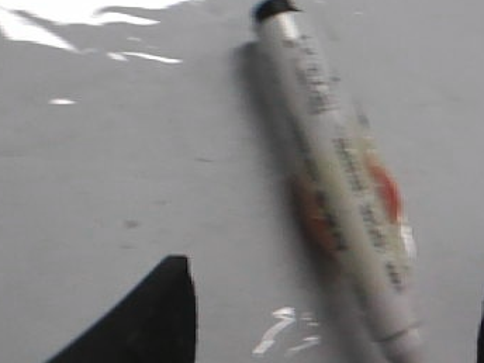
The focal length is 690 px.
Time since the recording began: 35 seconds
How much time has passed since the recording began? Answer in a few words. 35 seconds
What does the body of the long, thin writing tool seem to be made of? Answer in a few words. Smooth plastic, it seems
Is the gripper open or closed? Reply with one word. Open
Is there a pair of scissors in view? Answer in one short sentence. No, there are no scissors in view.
Teleop check — nudging the hand 120 millimeters forward, would it still be short of the pen at (341, 196)? Reply YES or NO. NO.
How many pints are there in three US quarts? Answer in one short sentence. There are six pints in three US quarts.
